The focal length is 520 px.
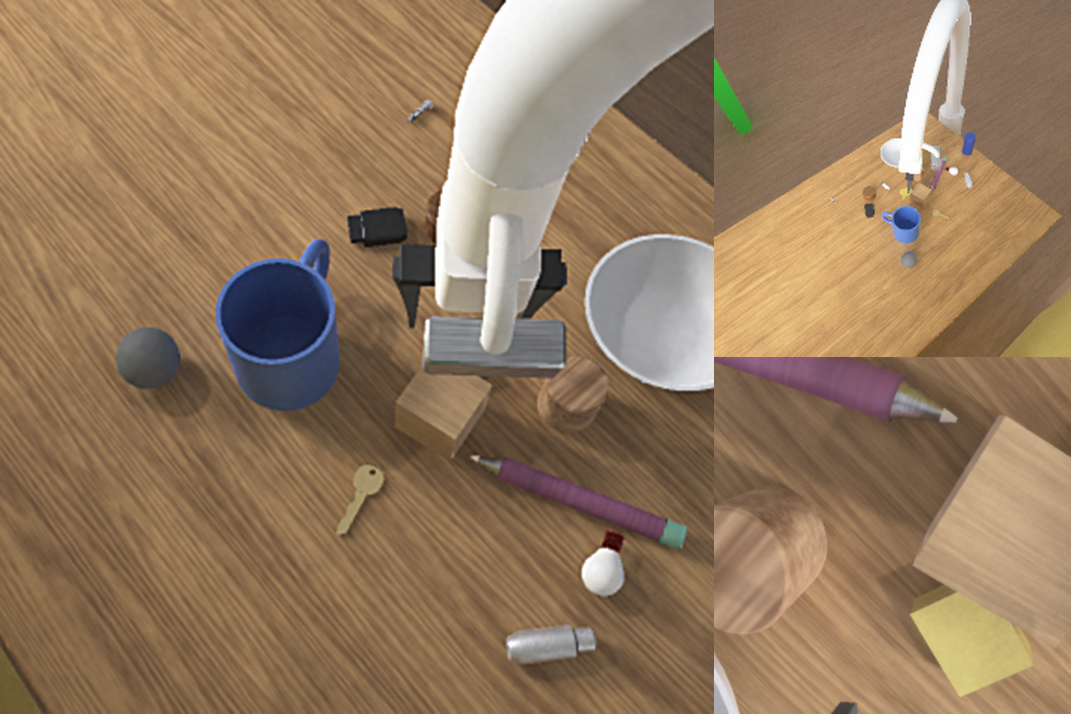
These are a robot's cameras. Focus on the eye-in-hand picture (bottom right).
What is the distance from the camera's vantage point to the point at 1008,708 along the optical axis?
18.6 cm

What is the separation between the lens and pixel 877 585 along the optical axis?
0.183 m

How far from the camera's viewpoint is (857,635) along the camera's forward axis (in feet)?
0.619

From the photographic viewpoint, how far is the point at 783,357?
6.05 inches

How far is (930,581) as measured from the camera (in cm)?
17.9

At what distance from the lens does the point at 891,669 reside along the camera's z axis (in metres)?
0.190

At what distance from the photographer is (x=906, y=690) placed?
0.191m

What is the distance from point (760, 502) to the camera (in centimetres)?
15.4
